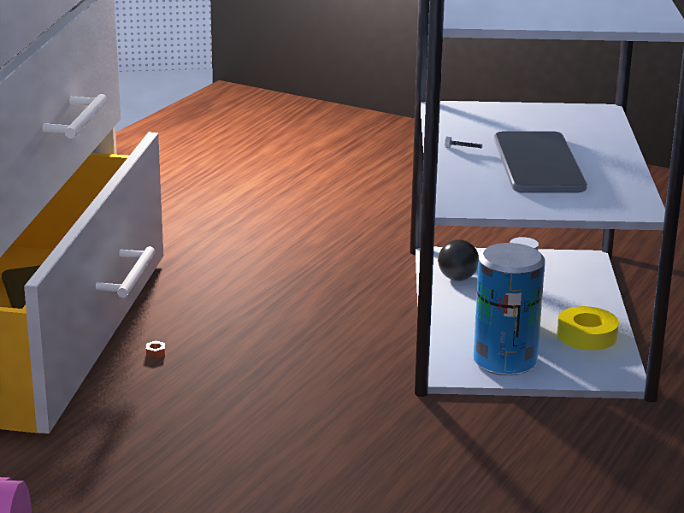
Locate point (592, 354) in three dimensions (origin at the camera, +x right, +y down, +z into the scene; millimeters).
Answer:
(261, 102, 1567)

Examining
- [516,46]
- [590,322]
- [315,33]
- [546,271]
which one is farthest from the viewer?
[315,33]

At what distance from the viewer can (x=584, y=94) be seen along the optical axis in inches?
82.01

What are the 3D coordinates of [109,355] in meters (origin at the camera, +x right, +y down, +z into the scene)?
(-0.243, 0.103, 1.570)

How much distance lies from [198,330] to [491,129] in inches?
15.21

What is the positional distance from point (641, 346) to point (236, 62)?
38.52 inches

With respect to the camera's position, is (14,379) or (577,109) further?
(577,109)

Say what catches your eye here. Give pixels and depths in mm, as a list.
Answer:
- nut [155, 350]: 1560 mm

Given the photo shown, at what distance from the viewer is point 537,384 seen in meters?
1.510

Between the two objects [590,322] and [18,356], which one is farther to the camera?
[590,322]

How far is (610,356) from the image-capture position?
1563mm

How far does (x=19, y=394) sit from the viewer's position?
1399 millimetres

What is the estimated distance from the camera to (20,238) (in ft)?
5.823

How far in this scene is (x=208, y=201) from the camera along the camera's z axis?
194.0 centimetres

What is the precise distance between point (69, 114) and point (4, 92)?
0.181 meters

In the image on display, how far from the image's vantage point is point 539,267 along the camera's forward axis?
1481 mm

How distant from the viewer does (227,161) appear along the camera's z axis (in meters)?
2.067

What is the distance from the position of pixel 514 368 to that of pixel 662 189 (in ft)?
1.893
